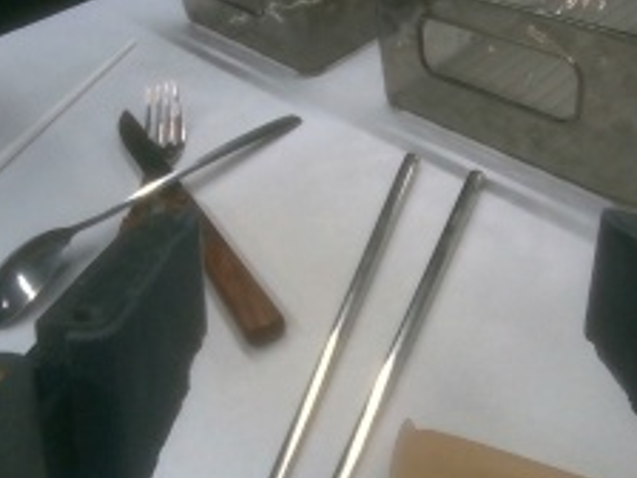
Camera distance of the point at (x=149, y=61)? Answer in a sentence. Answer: The camera is separated from the point at (x=149, y=61) by 424 mm.
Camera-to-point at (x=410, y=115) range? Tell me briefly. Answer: The point at (x=410, y=115) is at a depth of 325 mm.
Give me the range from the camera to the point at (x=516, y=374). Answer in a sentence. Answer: From the viewpoint of this photo, the point at (x=516, y=374) is 208 mm away.
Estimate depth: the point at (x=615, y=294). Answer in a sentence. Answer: Measured from the camera, the point at (x=615, y=294) is 91 mm away.
